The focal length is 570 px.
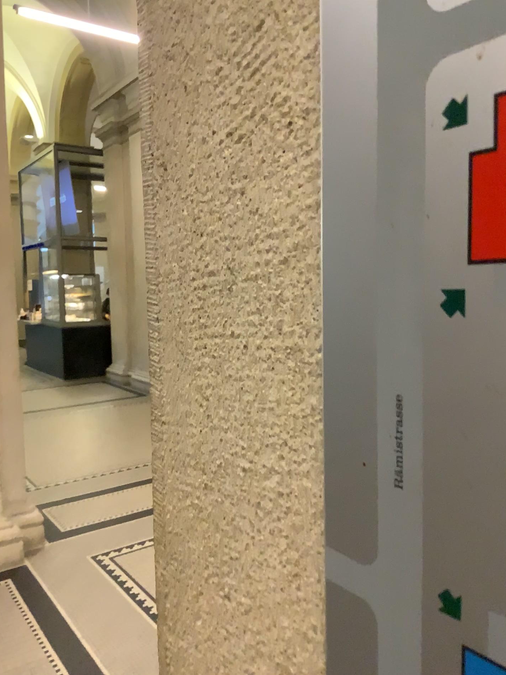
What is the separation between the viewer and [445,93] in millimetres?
199

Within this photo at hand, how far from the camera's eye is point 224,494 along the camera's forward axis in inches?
14.5

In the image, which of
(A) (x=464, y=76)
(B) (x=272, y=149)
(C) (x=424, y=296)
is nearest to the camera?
(A) (x=464, y=76)

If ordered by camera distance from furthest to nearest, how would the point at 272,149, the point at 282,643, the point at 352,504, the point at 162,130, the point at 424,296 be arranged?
1. the point at 162,130
2. the point at 282,643
3. the point at 272,149
4. the point at 352,504
5. the point at 424,296

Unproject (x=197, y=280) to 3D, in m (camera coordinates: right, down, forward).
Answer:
(-0.04, -0.04, 0.37)

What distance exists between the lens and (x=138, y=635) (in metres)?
2.67

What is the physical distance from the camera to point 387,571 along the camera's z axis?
0.24 m

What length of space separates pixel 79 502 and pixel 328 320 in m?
4.37

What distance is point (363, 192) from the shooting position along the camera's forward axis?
235 mm

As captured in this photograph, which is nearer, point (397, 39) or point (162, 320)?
point (397, 39)

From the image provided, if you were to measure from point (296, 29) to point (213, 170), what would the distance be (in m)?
0.10

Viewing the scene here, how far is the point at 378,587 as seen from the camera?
0.24m

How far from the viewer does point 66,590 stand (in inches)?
122

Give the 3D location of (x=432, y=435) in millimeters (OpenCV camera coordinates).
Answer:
(68, 37, 217)

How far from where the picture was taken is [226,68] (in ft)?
1.08

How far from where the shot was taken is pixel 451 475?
21 centimetres

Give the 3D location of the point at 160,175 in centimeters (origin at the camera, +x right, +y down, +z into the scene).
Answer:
(-7, -11, 40)

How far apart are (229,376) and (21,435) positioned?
374 cm

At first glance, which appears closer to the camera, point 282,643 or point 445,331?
point 445,331

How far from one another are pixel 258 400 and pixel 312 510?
67 mm

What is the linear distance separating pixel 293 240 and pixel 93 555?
3.61m

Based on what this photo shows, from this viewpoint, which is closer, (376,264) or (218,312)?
(376,264)

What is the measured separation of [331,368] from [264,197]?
11 centimetres
